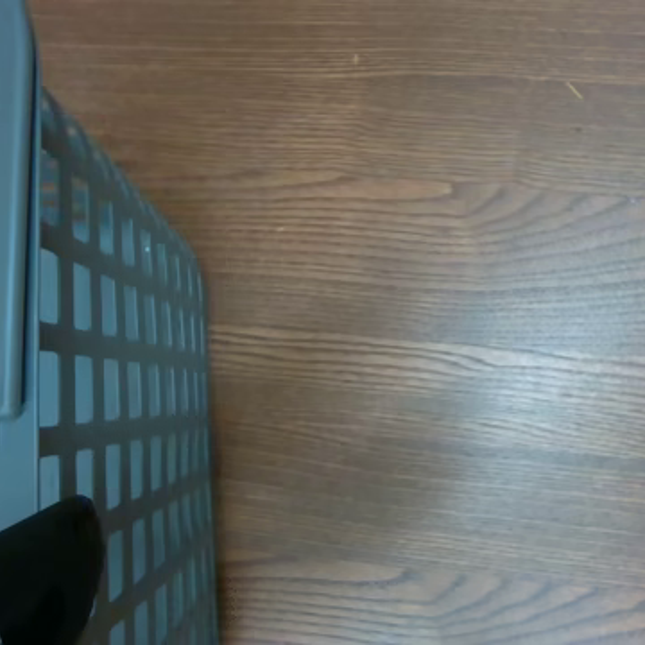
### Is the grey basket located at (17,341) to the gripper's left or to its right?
Left.

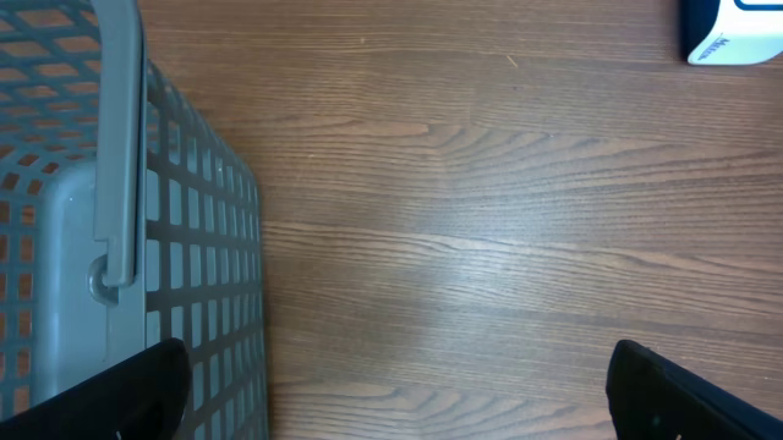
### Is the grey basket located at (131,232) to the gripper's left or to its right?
Left.

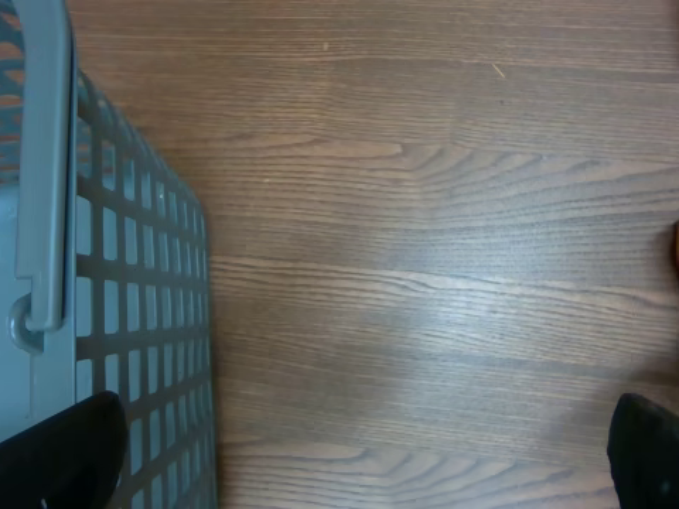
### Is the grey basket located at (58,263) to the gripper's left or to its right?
Left.

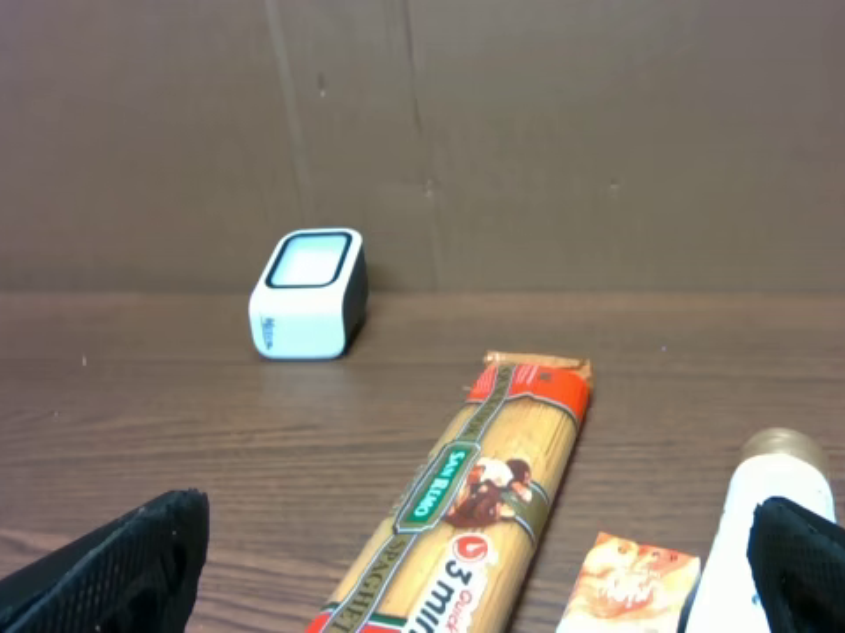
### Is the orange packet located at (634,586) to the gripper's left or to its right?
Right.

